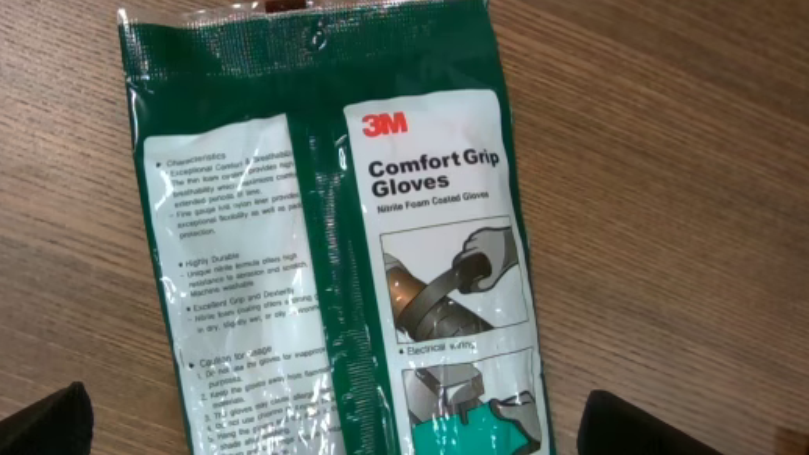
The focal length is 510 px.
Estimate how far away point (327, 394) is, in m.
0.176
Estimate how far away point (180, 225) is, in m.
0.179
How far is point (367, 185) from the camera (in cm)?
17.7
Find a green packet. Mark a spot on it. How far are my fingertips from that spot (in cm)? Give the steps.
Where the fingertips would meet: pixel (334, 415), depth ~ 9.5 cm
Green packet: pixel (320, 110), depth ~ 18.0 cm
Ahead = object depth - fingertip depth = 18.0 - 9.5 = 8.5 cm
Right of the fingertips ~ -0.5 cm
Down from the fingertips ~ -7.7 cm
Distance = sqrt(ahead**2 + right**2 + down**2) = sqrt(8.5**2 + (-0.5)**2 + (-7.7)**2) = 11.5 cm
